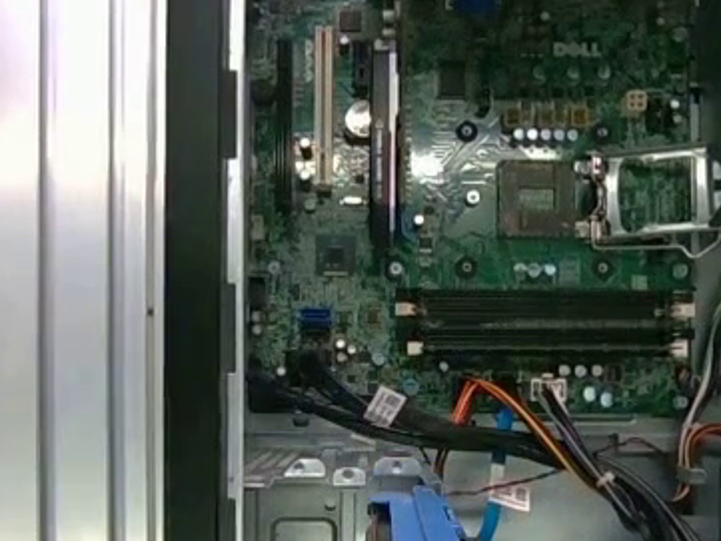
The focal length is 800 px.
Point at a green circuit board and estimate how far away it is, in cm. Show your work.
Position in the image: (546, 84)
Edges: (463, 375), (476, 17)
Apparent span = sqrt((476 - 463)^2 + (375 - 17)^2) = 358 px
Actual span ≈ 19.7 cm
Distance from the camera = focal length * actual span / apparent span = 800 * 19.7 / 358 = 44.0 cm
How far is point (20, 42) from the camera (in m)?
0.45
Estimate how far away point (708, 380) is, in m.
0.43
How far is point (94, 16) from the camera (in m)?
0.45
